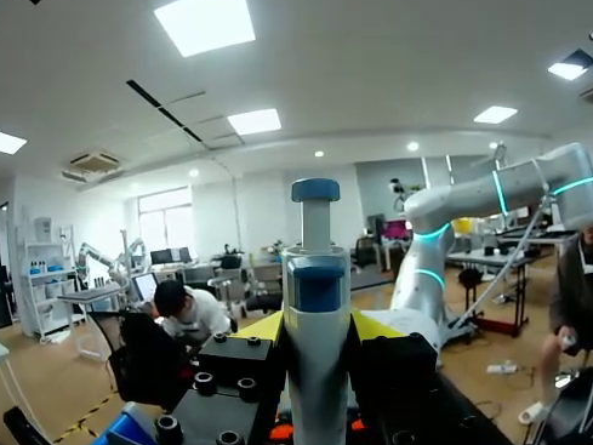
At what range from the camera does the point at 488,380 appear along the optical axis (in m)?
1.15

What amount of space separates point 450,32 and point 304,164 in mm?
3904

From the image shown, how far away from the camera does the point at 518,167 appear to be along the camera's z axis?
400 mm

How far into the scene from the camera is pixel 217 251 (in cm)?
529.1

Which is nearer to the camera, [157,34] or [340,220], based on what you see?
[157,34]

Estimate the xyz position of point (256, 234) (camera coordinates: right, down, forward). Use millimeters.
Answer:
(-829, 253, 5301)

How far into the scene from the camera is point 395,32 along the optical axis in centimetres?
152.3

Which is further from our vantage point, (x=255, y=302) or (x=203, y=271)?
(x=203, y=271)

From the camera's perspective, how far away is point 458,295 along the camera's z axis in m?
3.05

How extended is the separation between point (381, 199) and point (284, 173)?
2190mm

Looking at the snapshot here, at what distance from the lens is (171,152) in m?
3.53

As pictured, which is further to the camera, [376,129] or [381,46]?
[376,129]

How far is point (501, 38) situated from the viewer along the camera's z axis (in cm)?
126.3

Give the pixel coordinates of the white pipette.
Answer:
[318,400]

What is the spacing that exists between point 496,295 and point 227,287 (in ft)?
11.48

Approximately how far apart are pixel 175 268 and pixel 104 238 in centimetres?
175.7

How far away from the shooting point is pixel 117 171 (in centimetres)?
370.3

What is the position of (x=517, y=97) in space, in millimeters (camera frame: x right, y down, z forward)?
(3034, -1750, 2266)
